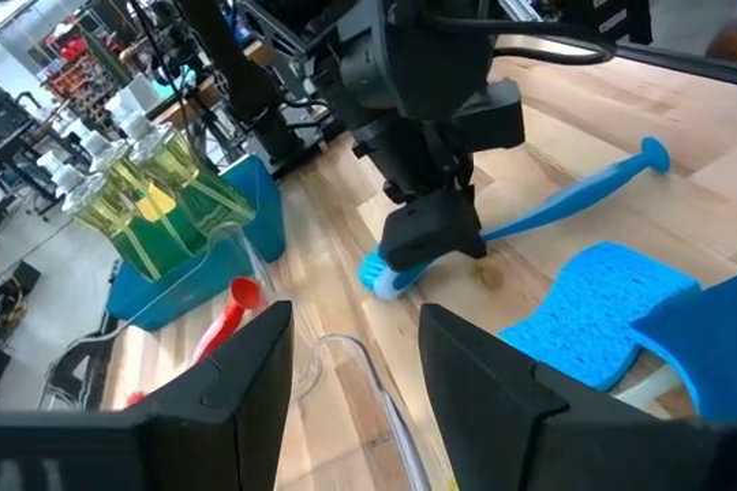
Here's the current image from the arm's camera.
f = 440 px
To extend this photo's scene beyond the dark blue sponge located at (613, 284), continuing away from the gripper, should I add canvas on the left or right edge?
Answer:
Right
If the camera wanted to lean toward the dark blue sponge, which way would it lean, right or left?
Answer:
Right
